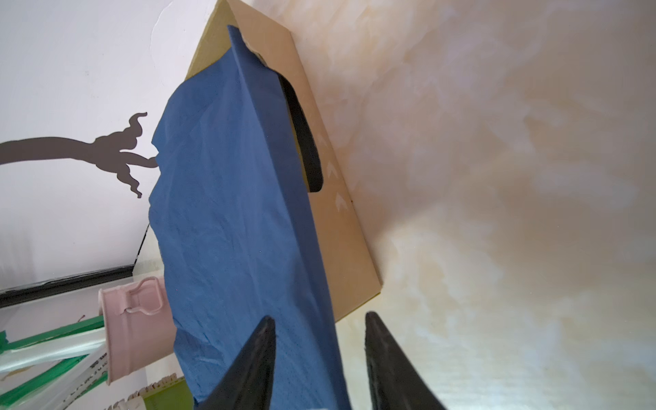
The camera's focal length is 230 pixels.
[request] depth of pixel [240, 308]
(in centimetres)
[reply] 14.7 centimetres
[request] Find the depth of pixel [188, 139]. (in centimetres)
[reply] 20.3 centimetres
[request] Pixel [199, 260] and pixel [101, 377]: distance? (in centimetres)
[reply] 18.8 centimetres
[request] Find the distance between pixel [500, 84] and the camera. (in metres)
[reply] 0.102 metres
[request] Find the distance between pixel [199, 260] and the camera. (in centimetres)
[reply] 18.5 centimetres
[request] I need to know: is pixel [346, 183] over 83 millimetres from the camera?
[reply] yes
